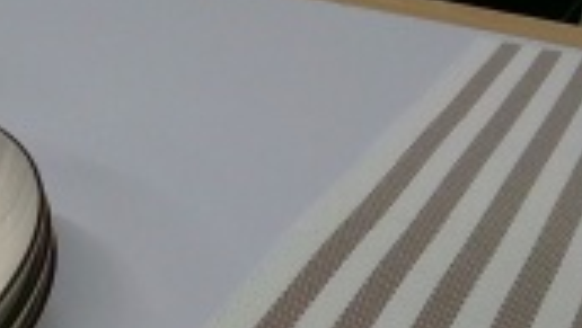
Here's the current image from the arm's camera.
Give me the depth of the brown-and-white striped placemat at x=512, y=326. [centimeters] 25.0
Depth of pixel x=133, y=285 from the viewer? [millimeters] 260
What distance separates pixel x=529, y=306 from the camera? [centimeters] 25.9
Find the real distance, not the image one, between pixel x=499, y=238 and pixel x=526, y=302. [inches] 1.4
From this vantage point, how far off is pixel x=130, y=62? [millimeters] 422
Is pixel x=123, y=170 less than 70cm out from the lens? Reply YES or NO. YES
